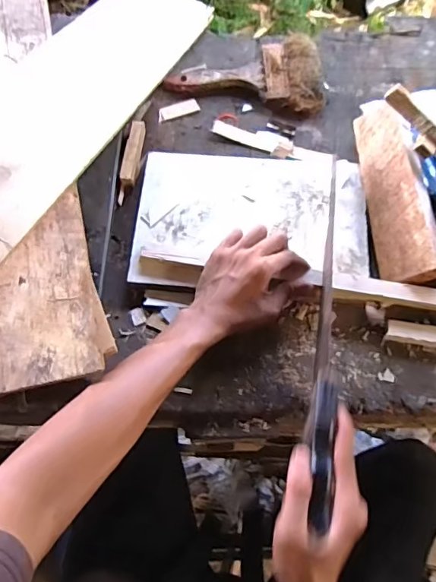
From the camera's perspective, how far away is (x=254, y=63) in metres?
0.683

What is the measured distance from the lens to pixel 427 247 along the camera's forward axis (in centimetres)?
51.5

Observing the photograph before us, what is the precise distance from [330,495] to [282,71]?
561 mm

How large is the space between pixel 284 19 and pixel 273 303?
6.544 feet

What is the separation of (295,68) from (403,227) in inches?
11.69

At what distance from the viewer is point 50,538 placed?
0.333 metres

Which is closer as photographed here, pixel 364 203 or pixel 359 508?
pixel 359 508

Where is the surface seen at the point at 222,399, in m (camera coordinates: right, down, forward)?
(0.005, 0.118, 0.508)

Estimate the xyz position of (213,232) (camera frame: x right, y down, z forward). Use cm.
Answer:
(-0.6, -7.1, 56.7)

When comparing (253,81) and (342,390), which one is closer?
(342,390)

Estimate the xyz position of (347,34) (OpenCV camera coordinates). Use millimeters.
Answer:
(207, -409, 745)

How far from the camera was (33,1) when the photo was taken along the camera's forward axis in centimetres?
60.6

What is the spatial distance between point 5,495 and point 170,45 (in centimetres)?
58.6

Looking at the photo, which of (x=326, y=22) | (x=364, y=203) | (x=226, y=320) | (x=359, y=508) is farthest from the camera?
(x=326, y=22)

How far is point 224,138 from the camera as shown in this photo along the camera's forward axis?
25.76 inches

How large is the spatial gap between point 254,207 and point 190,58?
0.283 m

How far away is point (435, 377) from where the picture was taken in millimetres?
515

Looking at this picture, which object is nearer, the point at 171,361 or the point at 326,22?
the point at 171,361

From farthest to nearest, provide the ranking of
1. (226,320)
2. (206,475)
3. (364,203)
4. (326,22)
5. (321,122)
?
(326,22)
(206,475)
(321,122)
(364,203)
(226,320)

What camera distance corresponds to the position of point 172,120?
66.0 centimetres

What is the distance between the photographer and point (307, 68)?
0.668 m

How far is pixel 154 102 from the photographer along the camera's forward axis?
669mm

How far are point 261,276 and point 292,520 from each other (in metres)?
0.229
